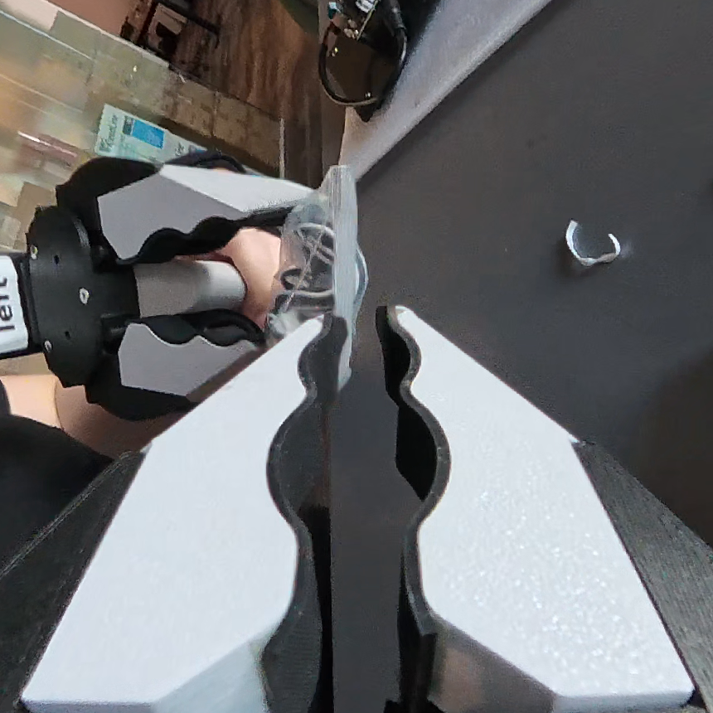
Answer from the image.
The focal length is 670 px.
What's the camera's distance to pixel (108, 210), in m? 0.25 meters
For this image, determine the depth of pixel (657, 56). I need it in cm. 22 centimeters
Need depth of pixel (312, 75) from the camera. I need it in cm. 412 centimeters
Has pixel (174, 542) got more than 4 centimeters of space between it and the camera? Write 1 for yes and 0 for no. 1
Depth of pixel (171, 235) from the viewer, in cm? 23 centimeters
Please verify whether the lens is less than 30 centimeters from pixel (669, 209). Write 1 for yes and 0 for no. 1
